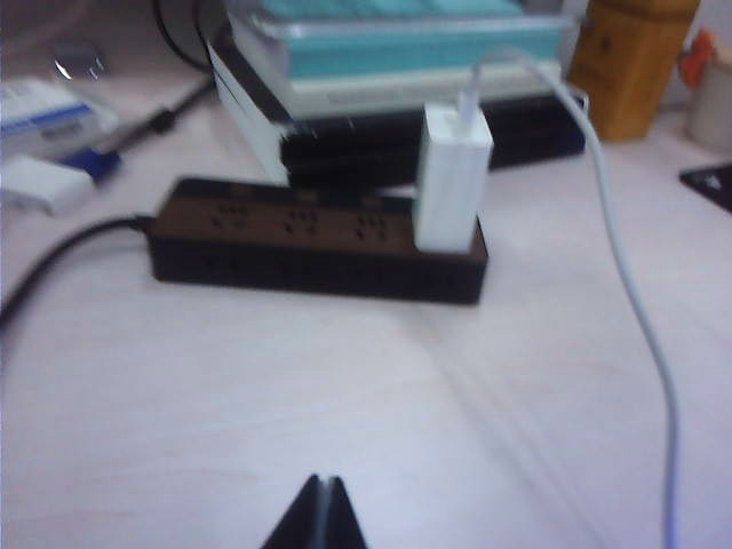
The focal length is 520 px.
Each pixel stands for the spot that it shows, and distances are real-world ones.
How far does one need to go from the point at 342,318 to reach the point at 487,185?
0.649 ft

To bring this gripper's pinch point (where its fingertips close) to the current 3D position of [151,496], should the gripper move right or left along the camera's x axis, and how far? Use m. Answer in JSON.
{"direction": "left", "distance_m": 0.080}

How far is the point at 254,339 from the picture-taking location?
10.92 inches

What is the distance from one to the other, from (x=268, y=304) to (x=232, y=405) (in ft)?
0.230

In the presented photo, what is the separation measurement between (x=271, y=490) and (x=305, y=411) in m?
0.040

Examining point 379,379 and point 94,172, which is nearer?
point 379,379

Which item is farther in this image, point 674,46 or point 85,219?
point 674,46

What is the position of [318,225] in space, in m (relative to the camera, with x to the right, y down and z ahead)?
(-0.034, -0.030, 0.307)

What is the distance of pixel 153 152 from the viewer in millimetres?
430

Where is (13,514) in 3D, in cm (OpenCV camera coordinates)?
(-14.0, 9.2, 19.9)

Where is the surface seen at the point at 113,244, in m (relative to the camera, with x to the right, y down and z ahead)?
(-0.166, -0.020, 0.332)

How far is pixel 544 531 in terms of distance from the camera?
0.207m

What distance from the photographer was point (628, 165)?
18.60 inches

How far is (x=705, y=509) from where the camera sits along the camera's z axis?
0.217 metres

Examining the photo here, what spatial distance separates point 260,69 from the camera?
1.434ft

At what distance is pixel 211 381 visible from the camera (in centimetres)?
25.4

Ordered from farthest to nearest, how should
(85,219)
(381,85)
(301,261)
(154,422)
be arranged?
(381,85), (85,219), (301,261), (154,422)

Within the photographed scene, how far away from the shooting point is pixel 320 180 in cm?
38.1

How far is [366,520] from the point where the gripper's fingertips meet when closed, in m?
0.126

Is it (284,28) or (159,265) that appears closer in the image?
(159,265)

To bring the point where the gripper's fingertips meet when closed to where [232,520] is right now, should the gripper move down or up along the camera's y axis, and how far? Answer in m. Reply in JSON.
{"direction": "down", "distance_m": 0.058}

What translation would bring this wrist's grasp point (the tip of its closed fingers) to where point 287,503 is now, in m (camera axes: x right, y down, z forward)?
(-0.026, 0.054, 0.115)

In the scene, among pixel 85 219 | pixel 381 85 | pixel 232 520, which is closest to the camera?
pixel 232 520

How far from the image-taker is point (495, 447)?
0.234m

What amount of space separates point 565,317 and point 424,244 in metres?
0.094

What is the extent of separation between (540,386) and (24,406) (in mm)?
244

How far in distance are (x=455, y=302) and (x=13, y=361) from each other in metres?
0.232
